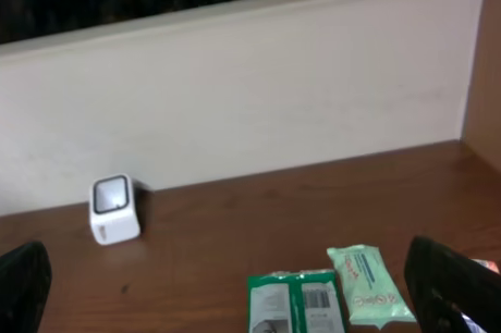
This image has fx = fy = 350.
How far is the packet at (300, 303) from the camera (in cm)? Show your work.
Physical size ≈ 13.0 cm
Opposite edges: (250, 305), (339, 303)
Size in pixels = √((339 - 250)² + (305 - 303)²) = 89 px
Distance = focal length · physical size / size in pixels = 350 · 13.0 / 89 = 51.1 cm
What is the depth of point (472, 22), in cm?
69.1
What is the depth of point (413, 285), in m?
0.09
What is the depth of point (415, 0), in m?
0.66
